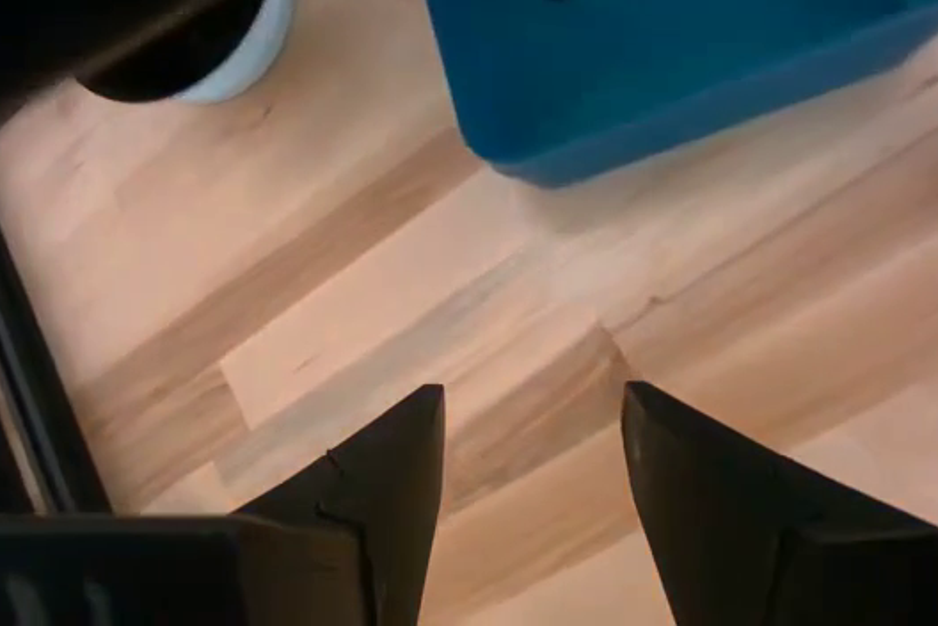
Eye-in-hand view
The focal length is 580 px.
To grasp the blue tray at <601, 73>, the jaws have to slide right.
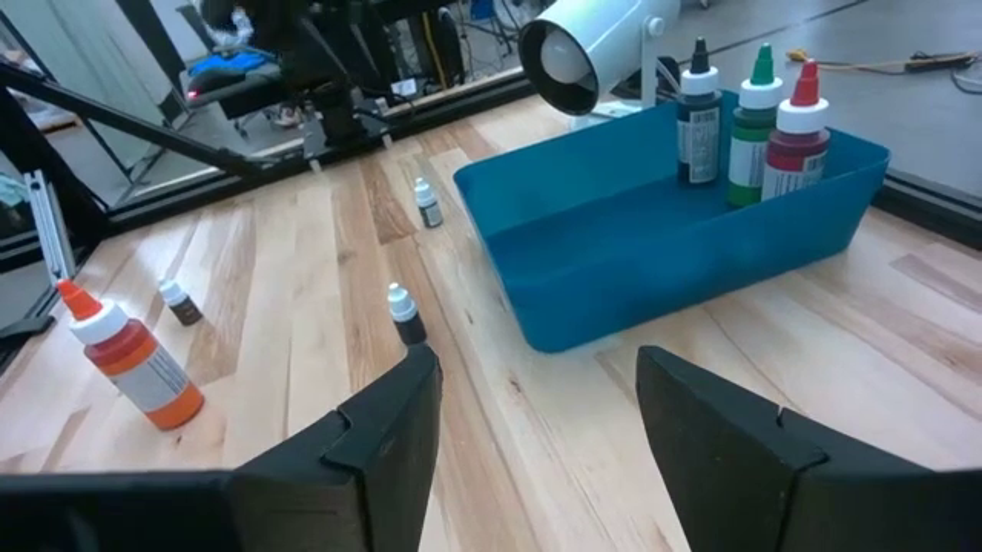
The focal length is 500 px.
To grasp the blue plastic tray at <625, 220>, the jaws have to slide right.
